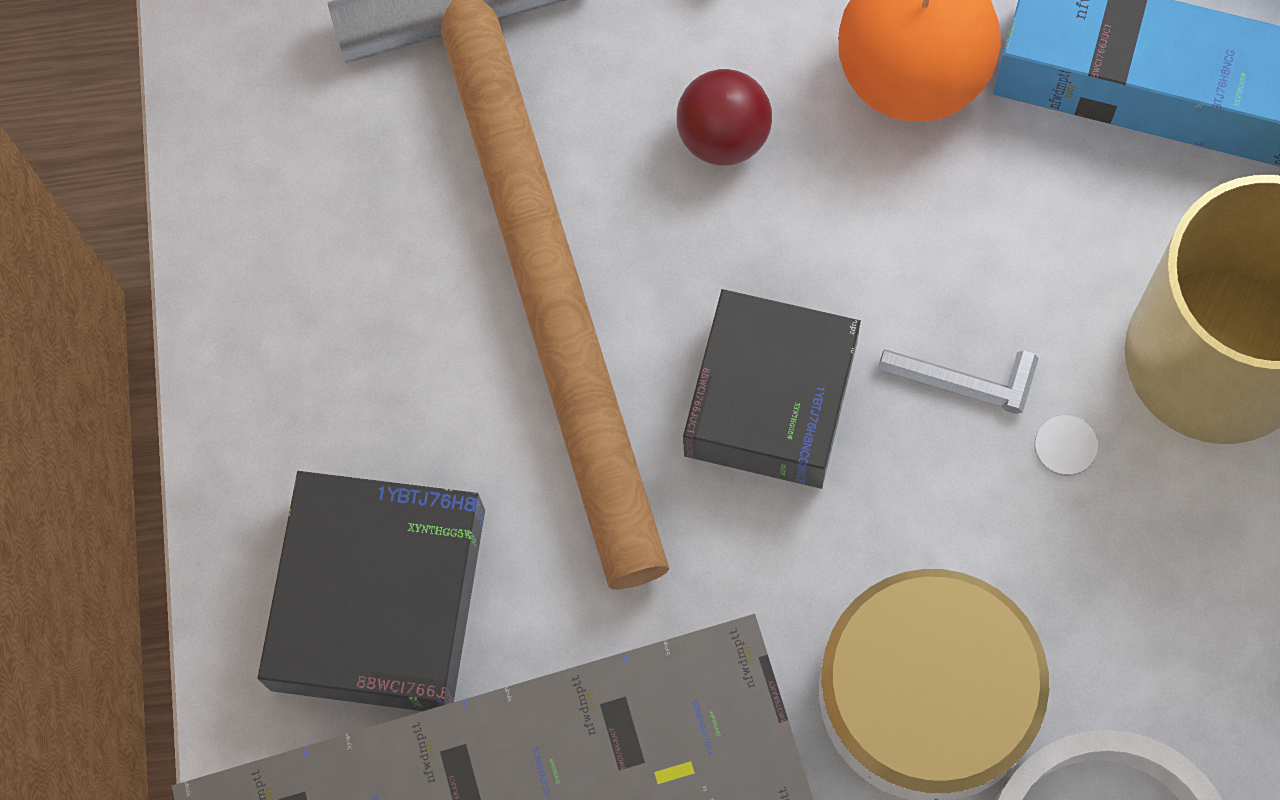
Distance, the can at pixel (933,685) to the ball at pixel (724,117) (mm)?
Approximately 244 millimetres.
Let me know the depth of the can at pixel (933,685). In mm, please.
About 820 millimetres.
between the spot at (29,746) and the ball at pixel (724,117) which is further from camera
The spot at (29,746) sits farther back.
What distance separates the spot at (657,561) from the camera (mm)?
851 millimetres from the camera.
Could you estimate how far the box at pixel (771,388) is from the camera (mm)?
About 864 millimetres from the camera.
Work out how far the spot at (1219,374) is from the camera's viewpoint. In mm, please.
It's about 811 millimetres away.
